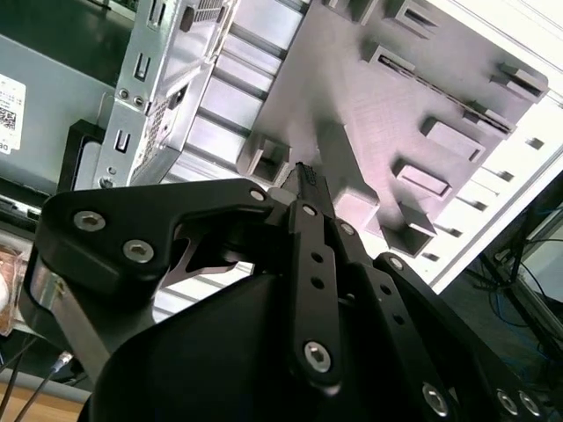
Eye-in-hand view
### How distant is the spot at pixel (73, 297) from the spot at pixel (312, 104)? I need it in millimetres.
281 mm

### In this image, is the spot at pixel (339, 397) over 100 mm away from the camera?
no

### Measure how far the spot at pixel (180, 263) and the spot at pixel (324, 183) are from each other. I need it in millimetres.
79 mm

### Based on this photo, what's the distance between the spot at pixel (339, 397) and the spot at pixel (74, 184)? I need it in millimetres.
173 mm

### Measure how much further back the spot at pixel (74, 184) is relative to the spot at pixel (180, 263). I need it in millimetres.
80 mm

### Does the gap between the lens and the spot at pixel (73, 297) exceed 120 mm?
no

